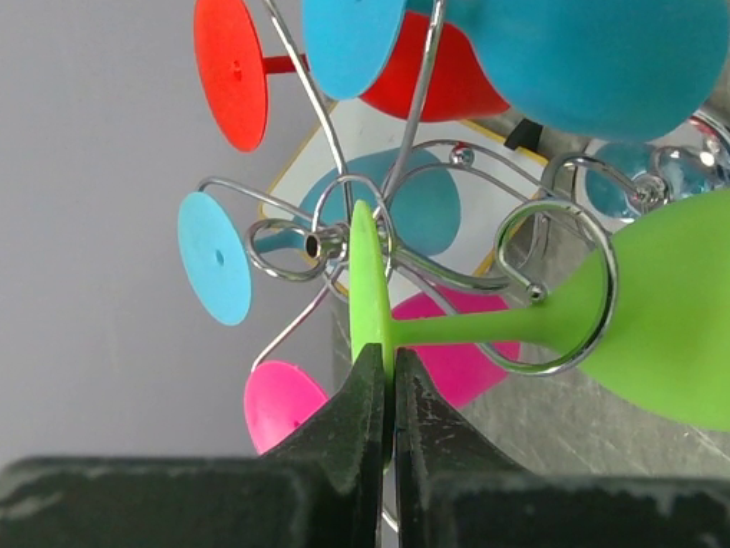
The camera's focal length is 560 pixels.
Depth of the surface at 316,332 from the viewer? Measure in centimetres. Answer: 83.2 cm
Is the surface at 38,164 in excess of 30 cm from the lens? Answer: yes
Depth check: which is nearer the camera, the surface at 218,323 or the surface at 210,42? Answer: the surface at 210,42
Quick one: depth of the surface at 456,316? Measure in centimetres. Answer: 15.5 cm
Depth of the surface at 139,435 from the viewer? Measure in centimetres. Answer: 68.7 cm
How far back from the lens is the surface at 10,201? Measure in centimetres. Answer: 56.6 cm
